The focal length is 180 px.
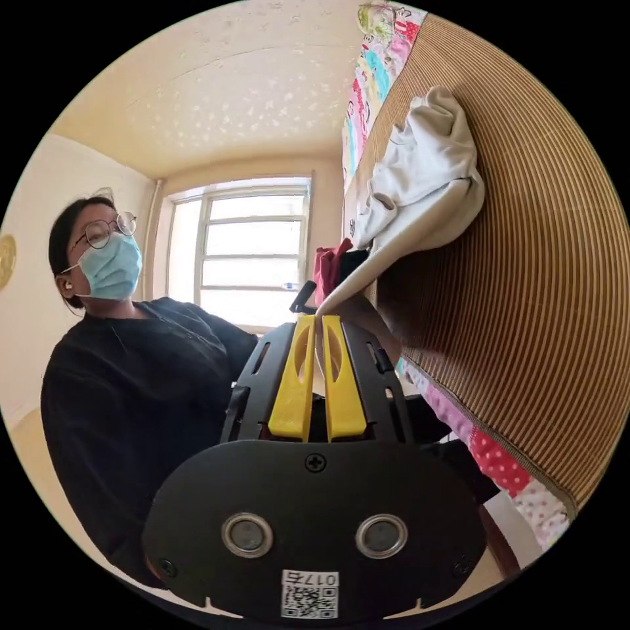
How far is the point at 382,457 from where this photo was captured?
0.045m

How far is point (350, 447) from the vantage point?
1.90 inches

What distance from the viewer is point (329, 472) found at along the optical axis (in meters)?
0.042

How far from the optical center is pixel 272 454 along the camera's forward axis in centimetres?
4.6

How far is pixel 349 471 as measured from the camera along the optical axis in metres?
0.042

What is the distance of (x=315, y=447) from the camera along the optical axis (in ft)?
0.159
